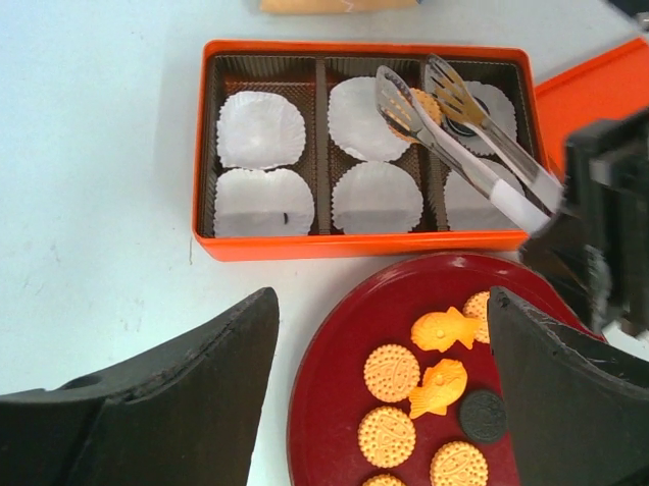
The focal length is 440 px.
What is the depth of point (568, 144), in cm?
17.4
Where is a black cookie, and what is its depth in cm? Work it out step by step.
Location: (482, 407)
Edges: (479, 390), (484, 442)
Apparent size = √((484 - 479)² + (442 - 390)²) = 52 px
Physical size ≈ 4.3 cm
Distance from the camera = focal length × physical size / apparent size = 440 × 4.3 / 52 = 36.4 cm
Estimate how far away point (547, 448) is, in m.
0.095
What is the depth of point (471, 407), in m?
0.381
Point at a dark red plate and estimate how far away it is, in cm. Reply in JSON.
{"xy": [428, 284], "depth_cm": 41.8}
